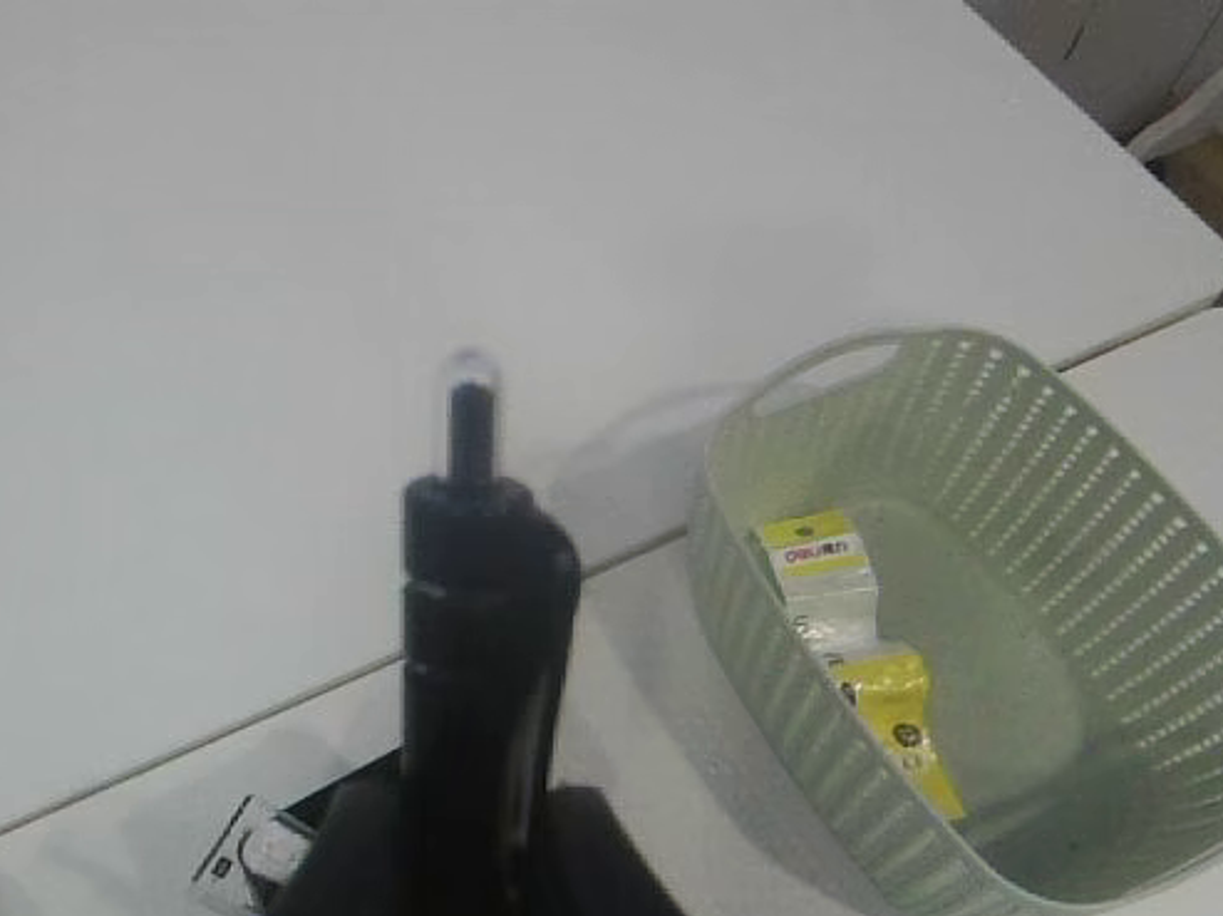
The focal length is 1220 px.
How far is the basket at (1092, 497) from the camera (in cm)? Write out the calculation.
Actual span ≈ 17.1 cm
Edges: (777, 755), (1181, 498)
Span in the image = √((1181 - 777)² + (755 - 498)²) = 479 px
Distance = focal length × actual span / span in the image = 1220 × 17.1 / 479 = 43.6 cm
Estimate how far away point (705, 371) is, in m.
0.586
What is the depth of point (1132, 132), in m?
1.752
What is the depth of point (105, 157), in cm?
64.9
